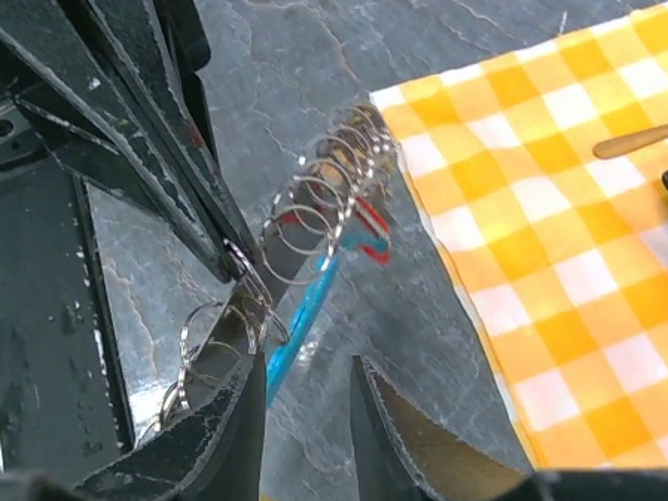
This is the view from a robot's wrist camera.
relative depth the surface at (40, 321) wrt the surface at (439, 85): -2 inches.
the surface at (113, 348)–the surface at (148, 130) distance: 8 inches.
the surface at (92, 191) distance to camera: 14 inches.
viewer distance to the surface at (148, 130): 5 inches.
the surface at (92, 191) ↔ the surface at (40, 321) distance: 3 inches.
